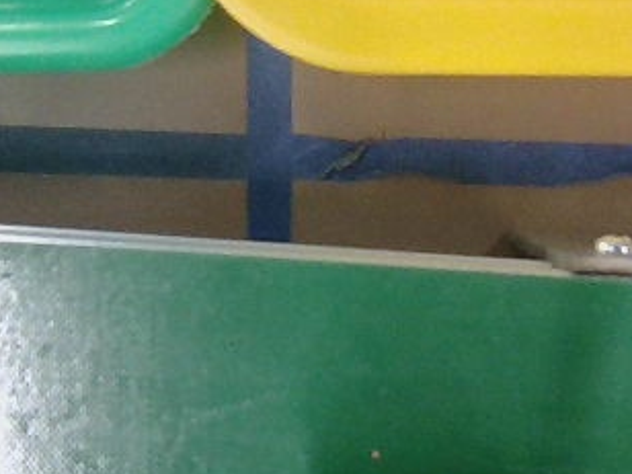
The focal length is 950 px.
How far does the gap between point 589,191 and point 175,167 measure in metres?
0.093

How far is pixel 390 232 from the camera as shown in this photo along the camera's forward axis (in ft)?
0.709

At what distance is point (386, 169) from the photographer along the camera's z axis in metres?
0.215

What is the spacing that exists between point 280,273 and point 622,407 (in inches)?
2.24

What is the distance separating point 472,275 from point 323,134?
0.264 ft

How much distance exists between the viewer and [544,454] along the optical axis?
5.71 inches

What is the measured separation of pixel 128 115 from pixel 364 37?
0.205 feet

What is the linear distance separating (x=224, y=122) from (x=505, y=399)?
0.101 meters

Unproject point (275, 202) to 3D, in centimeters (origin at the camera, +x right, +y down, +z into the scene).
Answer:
(-0.9, -0.8, 21.8)

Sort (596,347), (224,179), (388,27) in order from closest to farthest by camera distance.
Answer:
(596,347)
(388,27)
(224,179)

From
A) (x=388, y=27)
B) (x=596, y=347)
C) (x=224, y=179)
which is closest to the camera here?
(x=596, y=347)

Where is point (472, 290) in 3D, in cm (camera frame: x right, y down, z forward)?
(2.4, 0.8, 14.4)

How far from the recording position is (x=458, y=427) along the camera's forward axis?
5.75 inches

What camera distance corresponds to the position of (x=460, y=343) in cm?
14.5

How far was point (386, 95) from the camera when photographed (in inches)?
8.41

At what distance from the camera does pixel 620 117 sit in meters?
0.209

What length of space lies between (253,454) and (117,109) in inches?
3.89

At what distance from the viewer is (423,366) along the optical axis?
14.6 centimetres

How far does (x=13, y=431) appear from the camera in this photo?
153 millimetres

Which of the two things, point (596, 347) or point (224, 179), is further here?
point (224, 179)

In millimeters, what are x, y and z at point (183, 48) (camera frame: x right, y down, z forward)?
(-28, -40, 217)

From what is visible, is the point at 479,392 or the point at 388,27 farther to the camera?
the point at 388,27

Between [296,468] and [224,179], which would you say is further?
[224,179]
